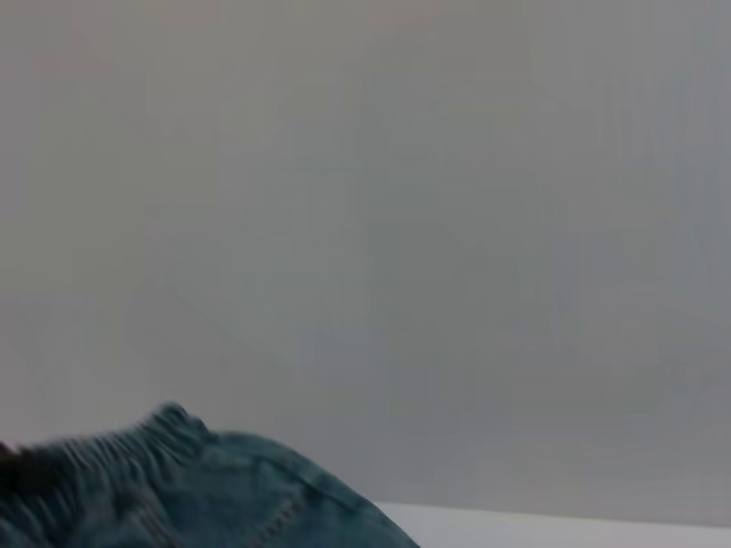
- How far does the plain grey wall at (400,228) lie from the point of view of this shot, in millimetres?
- 436 mm
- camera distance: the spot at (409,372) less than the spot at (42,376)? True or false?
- true
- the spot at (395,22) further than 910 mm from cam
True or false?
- false
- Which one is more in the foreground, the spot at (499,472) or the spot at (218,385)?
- the spot at (499,472)
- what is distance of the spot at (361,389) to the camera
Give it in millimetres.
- 485 mm
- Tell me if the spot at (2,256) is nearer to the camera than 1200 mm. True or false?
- true
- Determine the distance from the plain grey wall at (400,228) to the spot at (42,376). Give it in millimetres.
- 421 mm
